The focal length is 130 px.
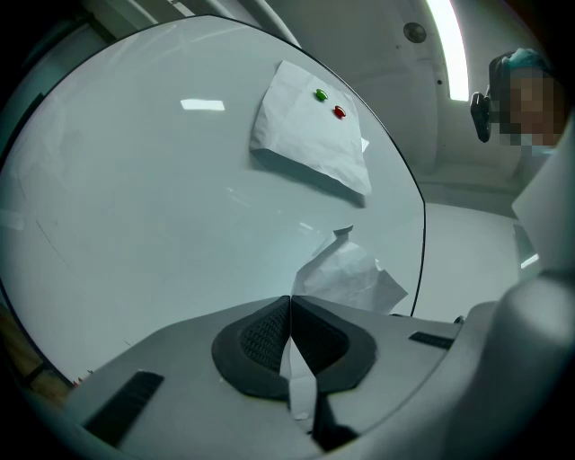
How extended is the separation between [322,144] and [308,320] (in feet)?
0.70

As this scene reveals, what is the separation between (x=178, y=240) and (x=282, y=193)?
112mm

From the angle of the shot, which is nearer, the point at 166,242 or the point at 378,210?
the point at 166,242

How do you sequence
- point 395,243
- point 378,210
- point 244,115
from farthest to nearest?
point 395,243, point 378,210, point 244,115

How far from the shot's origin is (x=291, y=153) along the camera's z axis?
5.77 inches

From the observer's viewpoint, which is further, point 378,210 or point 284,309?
point 378,210

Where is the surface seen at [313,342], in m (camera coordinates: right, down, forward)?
(0.017, 0.078, 0.076)

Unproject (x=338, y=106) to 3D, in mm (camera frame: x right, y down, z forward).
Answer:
(102, -253, 214)

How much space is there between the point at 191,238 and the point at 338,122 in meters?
0.30

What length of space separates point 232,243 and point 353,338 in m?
0.11

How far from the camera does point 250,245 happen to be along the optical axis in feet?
0.41

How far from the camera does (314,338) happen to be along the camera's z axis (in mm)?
75

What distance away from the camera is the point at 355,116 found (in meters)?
0.25

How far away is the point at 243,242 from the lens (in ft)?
0.41

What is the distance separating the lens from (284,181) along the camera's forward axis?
0.15 m

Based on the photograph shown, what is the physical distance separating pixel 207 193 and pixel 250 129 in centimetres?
9.2

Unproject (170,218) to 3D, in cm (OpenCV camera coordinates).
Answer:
(-10.2, -0.9, 9.5)

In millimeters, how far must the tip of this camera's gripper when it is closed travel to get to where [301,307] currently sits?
20

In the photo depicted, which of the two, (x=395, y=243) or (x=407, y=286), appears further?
(x=407, y=286)

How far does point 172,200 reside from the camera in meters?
0.10

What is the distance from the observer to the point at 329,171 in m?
0.17

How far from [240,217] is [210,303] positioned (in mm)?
84

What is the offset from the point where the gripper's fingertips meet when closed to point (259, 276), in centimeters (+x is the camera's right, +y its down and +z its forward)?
(-3.7, -0.7, 1.7)

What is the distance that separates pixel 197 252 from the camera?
0.10 metres

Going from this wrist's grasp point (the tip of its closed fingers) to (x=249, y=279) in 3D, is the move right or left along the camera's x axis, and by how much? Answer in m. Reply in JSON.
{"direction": "left", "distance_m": 0.046}

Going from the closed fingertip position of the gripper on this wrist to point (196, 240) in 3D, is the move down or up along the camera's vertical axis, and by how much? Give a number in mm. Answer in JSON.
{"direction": "up", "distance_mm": 43}

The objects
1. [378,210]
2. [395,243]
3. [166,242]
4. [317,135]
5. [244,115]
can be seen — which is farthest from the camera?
[395,243]
